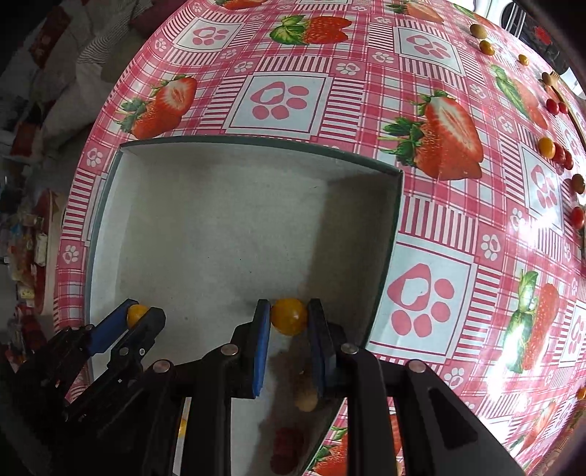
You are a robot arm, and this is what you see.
Q1. Quick one: how much further out is the spot at pixel x=233, y=182 than the yellow cherry tomato at x=289, y=316 (millimeters)? Leave out the unit.
A1. 34

Q2. how much further is the spot at pixel x=219, y=101 than the red fruit at x=289, y=439 from the cam
Measure in millimeters. Leave out the unit.
A2. 47

Q3. Depth check: is the spot at pixel x=323, y=337 in front of the spot at pixel x=231, y=97 from the camera's point of view?
A3. Yes

